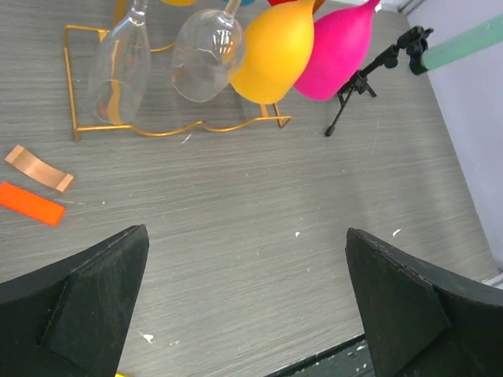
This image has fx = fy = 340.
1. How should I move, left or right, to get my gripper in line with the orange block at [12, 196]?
Left.
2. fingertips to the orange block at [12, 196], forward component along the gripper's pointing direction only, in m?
0.175 m.
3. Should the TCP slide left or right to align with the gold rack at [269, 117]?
Right.
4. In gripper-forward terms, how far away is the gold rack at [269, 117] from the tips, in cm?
37.7 cm.
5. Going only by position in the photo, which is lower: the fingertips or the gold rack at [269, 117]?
The fingertips.
